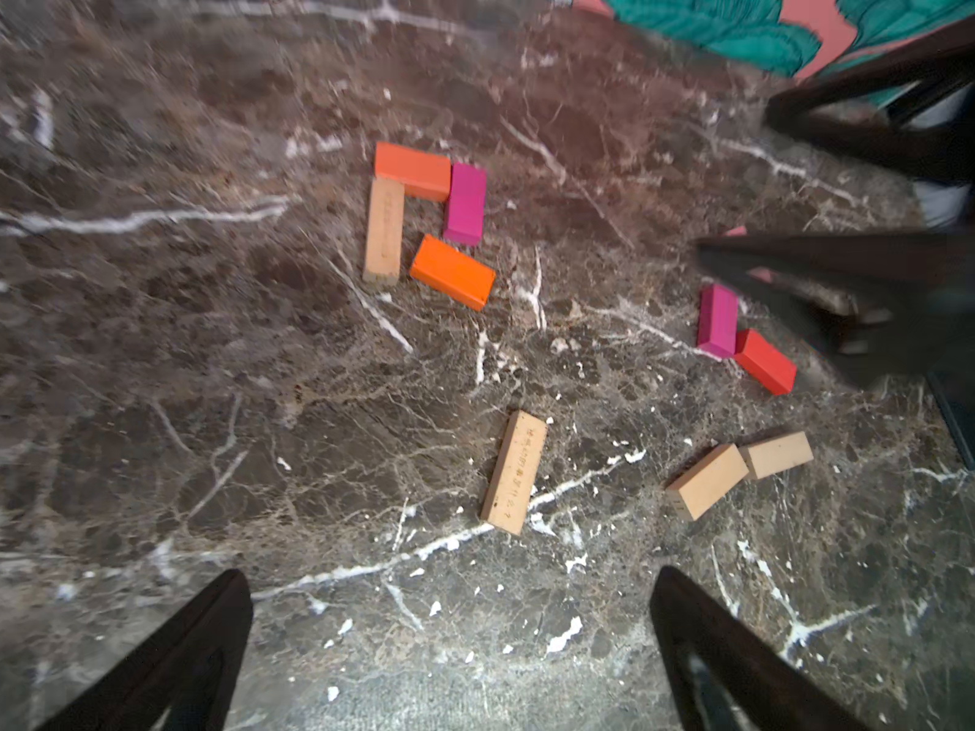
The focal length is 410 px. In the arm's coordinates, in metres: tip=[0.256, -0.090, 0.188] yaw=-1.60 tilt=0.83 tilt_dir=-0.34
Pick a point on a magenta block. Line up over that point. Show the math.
Magenta block: pixel (466, 192)
Where the gripper would land: (355, 532)
Offset right in the image ~ 0.069 m
Offset up in the image ~ 0.236 m
Image right, in the arm's axes = (cos(yaw), sin(yaw)) = (cos(-1.60), sin(-1.60)) = (-0.029, -1.000)
Image up, in the arm's axes = (-sin(yaw), cos(yaw)) = (1.000, -0.029)
Move = offset right * image right + offset up * image up = 0.069 * (-0.029, -1.000) + 0.236 * (1.000, -0.029) = (0.234, -0.076) m
Target = tip + move = (0.256, -0.090) + (0.234, -0.076) = (0.490, -0.166) m
Length of the move = sqrt(0.234**2 + (-0.076)**2) = 0.246 m
Lined up before the move (within 0.02 m)? 0.246 >= 0.02, so no
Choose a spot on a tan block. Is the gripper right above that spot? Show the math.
Tan block: pixel (507, 498)
Where the gripper would land: (355, 532)
Offset right in the image ~ 0.096 m
Offset up in the image ~ 0.019 m
Image right, in the arm's axes = (cos(yaw), sin(yaw)) = (cos(-1.60), sin(-1.60)) = (-0.029, -1.000)
Image up, in the arm's axes = (-sin(yaw), cos(yaw)) = (1.000, -0.029)
Move = offset right * image right + offset up * image up = 0.096 * (-0.029, -1.000) + 0.019 * (1.000, -0.029) = (0.016, -0.097) m
Target = tip + move = (0.256, -0.090) + (0.016, -0.097) = (0.272, -0.187) m
Length of the move = sqrt(0.016**2 + (-0.097)**2) = 0.098 m
Lined up (within 0.02 m)? 0.098 >= 0.02, so no
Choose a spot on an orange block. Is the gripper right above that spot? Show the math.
Orange block: pixel (446, 268)
Where the gripper would land: (355, 532)
Offset right in the image ~ 0.053 m
Offset up in the image ~ 0.171 m
Image right, in the arm's axes = (cos(yaw), sin(yaw)) = (cos(-1.60), sin(-1.60)) = (-0.029, -1.000)
Image up, in the arm's axes = (-sin(yaw), cos(yaw)) = (1.000, -0.029)
Move = offset right * image right + offset up * image up = 0.053 * (-0.029, -1.000) + 0.171 * (1.000, -0.029) = (0.169, -0.058) m
Target = tip + move = (0.256, -0.090) + (0.169, -0.058) = (0.425, -0.148) m
Length of the move = sqrt(0.169**2 + (-0.058)**2) = 0.179 m
Lined up (within 0.02 m)? 0.179 >= 0.02, so no
